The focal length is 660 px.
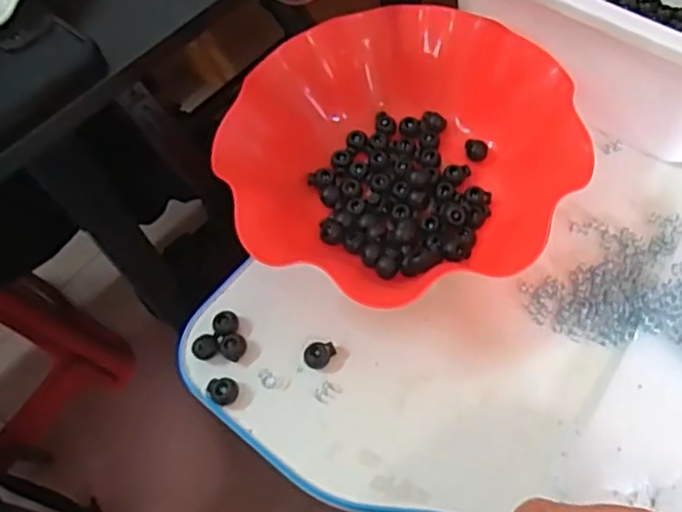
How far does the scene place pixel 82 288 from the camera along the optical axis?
1255 mm

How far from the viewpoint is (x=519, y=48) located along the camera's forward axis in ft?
1.43

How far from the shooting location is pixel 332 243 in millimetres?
441

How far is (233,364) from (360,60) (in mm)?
226

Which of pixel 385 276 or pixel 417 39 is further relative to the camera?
pixel 417 39

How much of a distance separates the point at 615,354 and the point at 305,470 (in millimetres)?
192

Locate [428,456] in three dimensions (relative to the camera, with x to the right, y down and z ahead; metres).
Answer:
(0.050, 0.112, 0.376)

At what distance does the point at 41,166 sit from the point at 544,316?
0.33 meters

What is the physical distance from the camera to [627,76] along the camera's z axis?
0.41 metres

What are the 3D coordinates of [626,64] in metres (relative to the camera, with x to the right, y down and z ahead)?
(0.185, -0.124, 0.403)

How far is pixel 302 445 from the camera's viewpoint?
0.39m

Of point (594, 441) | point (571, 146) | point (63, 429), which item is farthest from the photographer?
point (63, 429)

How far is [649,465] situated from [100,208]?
0.42m

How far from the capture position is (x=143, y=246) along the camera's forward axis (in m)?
0.58

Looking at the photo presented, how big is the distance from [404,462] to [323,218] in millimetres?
166

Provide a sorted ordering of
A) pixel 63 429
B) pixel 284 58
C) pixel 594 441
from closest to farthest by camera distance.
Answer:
pixel 594 441, pixel 284 58, pixel 63 429

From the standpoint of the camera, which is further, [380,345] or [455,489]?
[380,345]

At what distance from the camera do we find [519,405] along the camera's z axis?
1.253 feet

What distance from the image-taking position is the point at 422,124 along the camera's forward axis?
18.84 inches

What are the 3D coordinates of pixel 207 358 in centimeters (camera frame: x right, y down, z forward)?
(-7.9, 6.2, 42.1)

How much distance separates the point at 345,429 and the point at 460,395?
70mm

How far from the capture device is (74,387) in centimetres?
107.3

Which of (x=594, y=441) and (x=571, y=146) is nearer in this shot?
(x=594, y=441)
